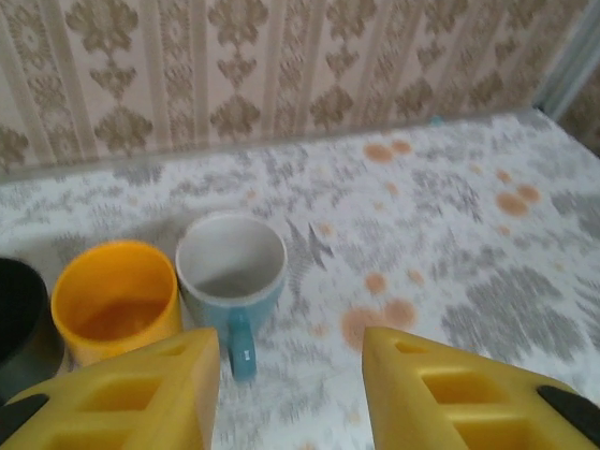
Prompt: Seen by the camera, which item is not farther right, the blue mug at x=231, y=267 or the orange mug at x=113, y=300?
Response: the orange mug

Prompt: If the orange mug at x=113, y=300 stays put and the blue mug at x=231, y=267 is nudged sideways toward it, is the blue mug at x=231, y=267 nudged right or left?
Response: left

